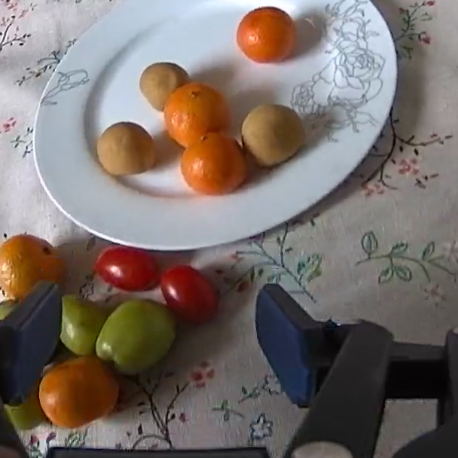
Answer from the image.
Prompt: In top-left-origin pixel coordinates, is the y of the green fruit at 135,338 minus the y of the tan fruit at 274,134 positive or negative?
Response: Positive.

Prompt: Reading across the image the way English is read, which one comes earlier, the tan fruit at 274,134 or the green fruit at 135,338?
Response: The green fruit.

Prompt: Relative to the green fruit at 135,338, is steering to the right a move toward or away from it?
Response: Away from.

